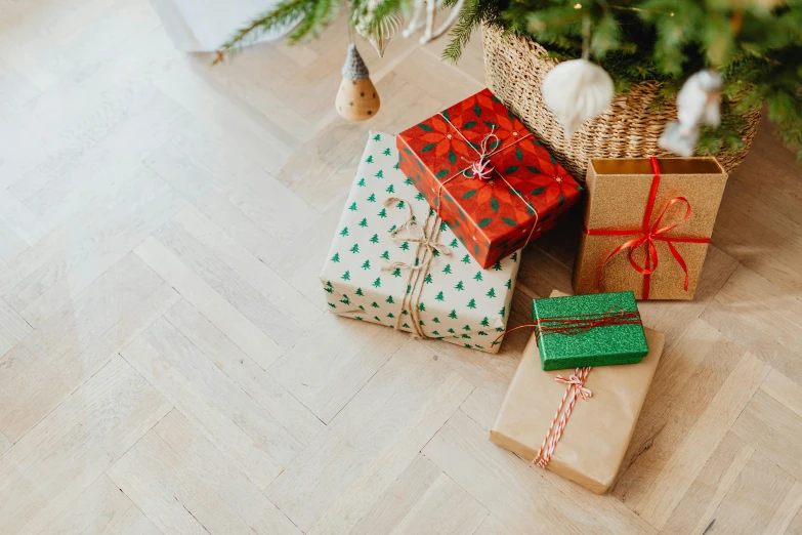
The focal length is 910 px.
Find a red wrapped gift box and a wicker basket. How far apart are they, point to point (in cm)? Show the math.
Red wrapped gift box: pixel (487, 175), depth ≈ 122.6 cm
Wicker basket: pixel (597, 133), depth ≈ 120.1 cm
Offset across the image ≈ 15.2 cm
Depth offset = 122.6 - 120.1 = 2.5 cm
Straight-line distance = √(offset across the image² + depth offset²) = √(15.2² + 2.5²) = 15.4 cm
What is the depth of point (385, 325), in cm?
134.6
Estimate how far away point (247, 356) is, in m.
1.34
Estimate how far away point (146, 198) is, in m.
1.46
